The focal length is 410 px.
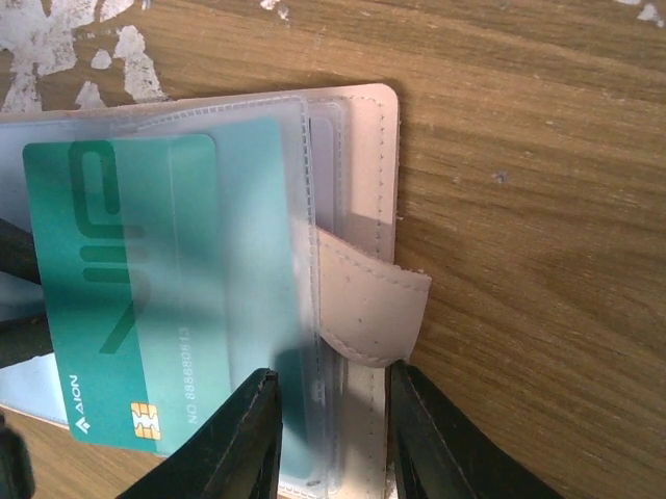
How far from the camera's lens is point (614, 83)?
0.075m

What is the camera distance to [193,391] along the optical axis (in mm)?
104

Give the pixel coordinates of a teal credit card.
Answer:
(116,270)

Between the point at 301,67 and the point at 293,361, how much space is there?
7.0cm

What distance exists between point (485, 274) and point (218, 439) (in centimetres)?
6.1

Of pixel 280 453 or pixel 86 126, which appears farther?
pixel 86 126

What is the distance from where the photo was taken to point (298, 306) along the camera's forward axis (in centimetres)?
9.1

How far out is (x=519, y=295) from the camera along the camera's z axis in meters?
0.085

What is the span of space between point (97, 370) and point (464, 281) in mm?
100

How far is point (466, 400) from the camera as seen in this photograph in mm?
92

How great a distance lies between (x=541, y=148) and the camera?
81mm

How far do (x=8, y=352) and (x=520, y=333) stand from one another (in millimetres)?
137

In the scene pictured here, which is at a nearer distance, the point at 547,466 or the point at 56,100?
the point at 547,466

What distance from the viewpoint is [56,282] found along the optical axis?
0.108m

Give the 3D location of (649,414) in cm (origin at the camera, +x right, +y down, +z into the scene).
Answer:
(6.2, 3.2, 7.9)

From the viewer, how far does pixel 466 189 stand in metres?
0.087

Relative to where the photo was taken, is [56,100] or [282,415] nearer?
[282,415]

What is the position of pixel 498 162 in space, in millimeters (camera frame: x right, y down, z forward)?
(34, -18, 84)
